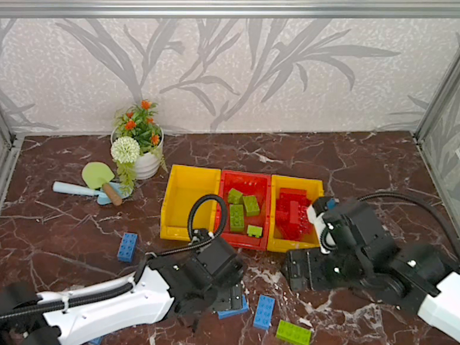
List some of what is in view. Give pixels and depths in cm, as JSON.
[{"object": "green brick", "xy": [288, 331], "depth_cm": 86.6}, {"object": "potted plant orange flowers", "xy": [137, 145], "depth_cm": 100.8}, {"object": "blue brick upright", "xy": [262, 320], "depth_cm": 88.1}, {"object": "green toy shovel", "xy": [96, 176], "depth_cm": 113.5}]
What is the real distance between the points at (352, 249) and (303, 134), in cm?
67.5
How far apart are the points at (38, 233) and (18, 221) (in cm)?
6.2
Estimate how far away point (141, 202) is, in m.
1.086
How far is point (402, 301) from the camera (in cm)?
53.2
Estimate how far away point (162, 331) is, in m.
0.882
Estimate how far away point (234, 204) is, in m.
1.063
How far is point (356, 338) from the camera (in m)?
0.873
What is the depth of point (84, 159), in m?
1.179
